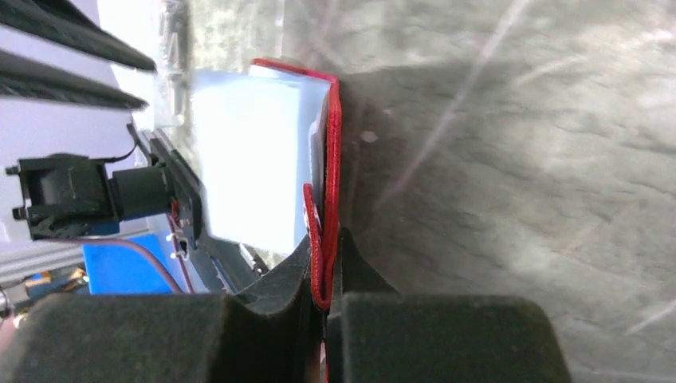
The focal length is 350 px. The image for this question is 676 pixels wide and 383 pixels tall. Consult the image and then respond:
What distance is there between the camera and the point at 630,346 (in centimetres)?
8.7

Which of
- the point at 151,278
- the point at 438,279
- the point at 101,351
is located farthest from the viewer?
the point at 151,278

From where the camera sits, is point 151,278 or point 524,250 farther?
point 151,278

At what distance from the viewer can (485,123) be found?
0.11 m

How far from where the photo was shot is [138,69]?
0.476 ft

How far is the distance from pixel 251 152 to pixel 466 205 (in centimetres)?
10.6

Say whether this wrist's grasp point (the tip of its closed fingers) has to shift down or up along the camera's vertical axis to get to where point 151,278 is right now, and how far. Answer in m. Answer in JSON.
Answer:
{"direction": "down", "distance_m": 0.128}

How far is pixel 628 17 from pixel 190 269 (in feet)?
1.65

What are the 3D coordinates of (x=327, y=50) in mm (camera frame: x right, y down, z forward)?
(-8, -65, 162)

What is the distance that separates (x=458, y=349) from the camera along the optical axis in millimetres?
30

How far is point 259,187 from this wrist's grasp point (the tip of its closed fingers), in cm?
5.3

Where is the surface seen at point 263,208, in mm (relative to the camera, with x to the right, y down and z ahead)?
(-43, 10, 184)

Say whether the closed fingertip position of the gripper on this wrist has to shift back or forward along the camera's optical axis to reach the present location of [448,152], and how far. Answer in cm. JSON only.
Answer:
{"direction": "back", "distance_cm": 2.9}

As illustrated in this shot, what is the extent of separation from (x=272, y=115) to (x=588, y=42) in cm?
12.2

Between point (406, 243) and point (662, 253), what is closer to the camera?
point (662, 253)

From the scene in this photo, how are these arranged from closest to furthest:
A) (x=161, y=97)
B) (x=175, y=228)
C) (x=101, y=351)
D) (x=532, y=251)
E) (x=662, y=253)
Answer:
(x=101, y=351)
(x=662, y=253)
(x=532, y=251)
(x=161, y=97)
(x=175, y=228)

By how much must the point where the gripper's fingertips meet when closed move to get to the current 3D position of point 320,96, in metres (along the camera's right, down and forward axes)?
(-0.005, -0.061, 0.008)

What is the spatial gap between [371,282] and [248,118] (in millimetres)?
112

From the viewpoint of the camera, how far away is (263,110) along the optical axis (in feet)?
0.53

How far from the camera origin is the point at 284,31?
188 millimetres

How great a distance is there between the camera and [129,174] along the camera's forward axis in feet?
1.34

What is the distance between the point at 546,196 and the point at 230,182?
146mm

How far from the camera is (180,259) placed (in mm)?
489

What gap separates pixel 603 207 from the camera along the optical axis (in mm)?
87

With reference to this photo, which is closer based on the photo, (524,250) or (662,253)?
(662,253)

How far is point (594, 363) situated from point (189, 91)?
36.6 centimetres

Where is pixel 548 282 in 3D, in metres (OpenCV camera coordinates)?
(0.060, 0.027, 0.101)
